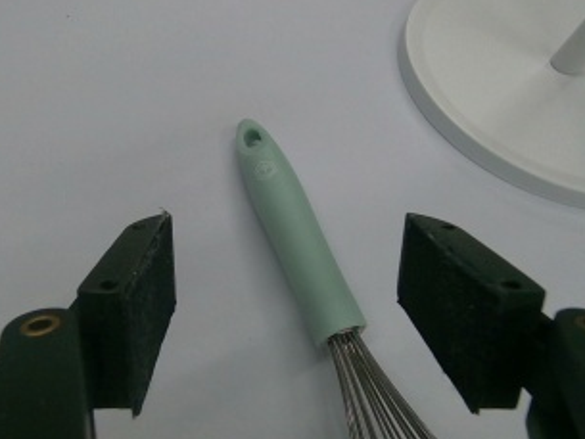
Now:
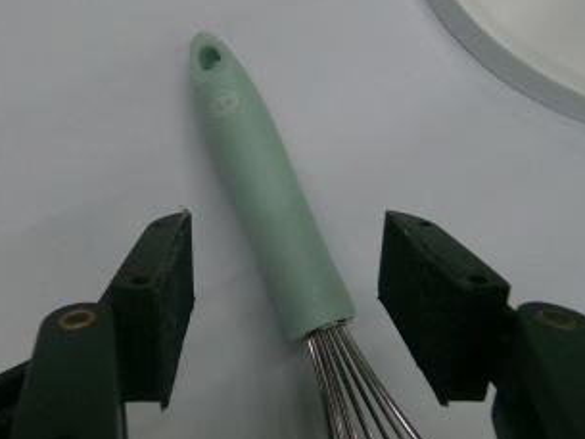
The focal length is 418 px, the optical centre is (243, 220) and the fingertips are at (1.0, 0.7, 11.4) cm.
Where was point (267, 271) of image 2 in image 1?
[297, 291]
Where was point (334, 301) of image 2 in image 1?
[349, 310]
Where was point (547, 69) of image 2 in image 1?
[507, 155]
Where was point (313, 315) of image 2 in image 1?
[333, 321]
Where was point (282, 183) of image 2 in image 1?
[309, 226]
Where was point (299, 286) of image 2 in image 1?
[323, 300]
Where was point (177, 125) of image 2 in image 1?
[225, 186]
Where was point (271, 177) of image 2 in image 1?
[300, 222]
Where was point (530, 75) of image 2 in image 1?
[494, 159]
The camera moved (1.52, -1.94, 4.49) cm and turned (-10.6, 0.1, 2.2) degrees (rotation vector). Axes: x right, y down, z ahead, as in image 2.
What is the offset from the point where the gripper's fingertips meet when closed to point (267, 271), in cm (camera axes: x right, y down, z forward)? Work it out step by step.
In image 1: (297, 291)
Lens distortion: small
With the camera's turn undone = (297, 291) rotated by (10.6, -0.1, -2.2) degrees = (297, 211)
Shift in y = 211 - 271 = -60 px
Pixels from centre = 211 - 220 = -9 px
Depth = (focal length * move down - pixels from centre * move ahead) / shift = (418 * (-1.94) - (-9) * 4.49) / (-60) = (-810.92 - (-40.41)) / (-60) = -770.51 / (-60) = 12.8 cm
Right of the camera = (x - centre x) * depth / focal length = (267 - 243) * 12.8 / 418 = 0.7 cm
Down from the camera = (y - centre y) * depth / focal length = (271 - 220) * 12.8 / 418 = 1.6 cm
From the fingertips = (right, down, depth) - fingertips = (0.7, 1.6, 12.8) - (1.0, 0.7, 11.4) = (-0.3, 0.9, 1.4) cm
If I closed now, would that point be between the fingertips? maybe
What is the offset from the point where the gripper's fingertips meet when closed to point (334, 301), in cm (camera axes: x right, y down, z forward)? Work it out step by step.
In image 1: (349, 310)
Lens distortion: small
With the camera's turn undone = (349, 310) rotated by (10.6, -0.1, -2.2) degrees = (348, 227)
Shift in y = 227 - 301 = -74 px
Pixels from centre = 227 - 220 = 7 px
Depth = (focal length * move down - pixels from centre * move ahead) / shift = (418 * (-1.94) - 7 * 4.49) / (-74) = (-810.92 - 31.43) / (-74) = -842.35 / (-74) = 11.4 cm
Right of the camera = (x - centre x) * depth / focal length = (334 - 243) * 11.4 / 418 = 2.5 cm
Down from the camera = (y - centre y) * depth / focal length = (301 - 220) * 11.4 / 418 = 2.2 cm
From the fingertips = (right, down, depth) - fingertips = (2.5, 2.2, 11.4) - (1.0, 0.7, 11.4) = (1.5, 1.5, 0.0) cm
If I closed now, would that point be between the fingertips? maybe
